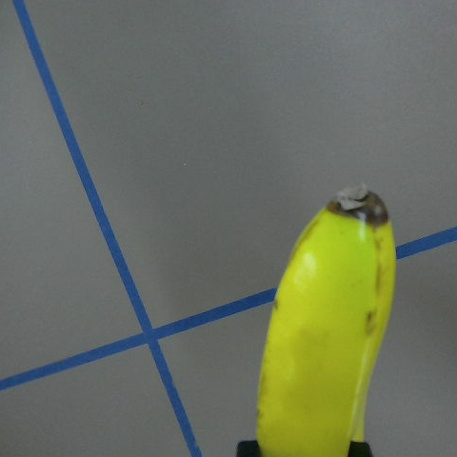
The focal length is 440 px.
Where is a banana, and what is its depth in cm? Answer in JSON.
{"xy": [335, 290], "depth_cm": 12.0}
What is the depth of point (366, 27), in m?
0.324
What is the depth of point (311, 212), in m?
0.347
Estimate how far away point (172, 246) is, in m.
0.373
